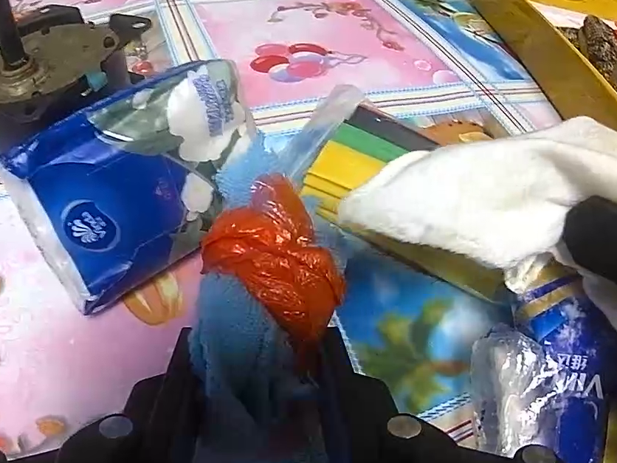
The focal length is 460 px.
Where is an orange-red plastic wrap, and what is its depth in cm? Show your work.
Pixel: (263, 243)
Edges: (227, 210), (335, 307)
Span in pixels = √((335 - 227)² + (307 - 210)²) = 145 px
True span ≈ 3.8 cm
Distance from the camera = focal length · true span / span in pixels = 460 · 3.8 / 145 = 12.1 cm
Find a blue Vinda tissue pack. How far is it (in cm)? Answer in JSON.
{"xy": [115, 193], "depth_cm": 12.0}
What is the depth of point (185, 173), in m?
0.13
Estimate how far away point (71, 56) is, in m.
0.13
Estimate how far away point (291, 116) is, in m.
0.20
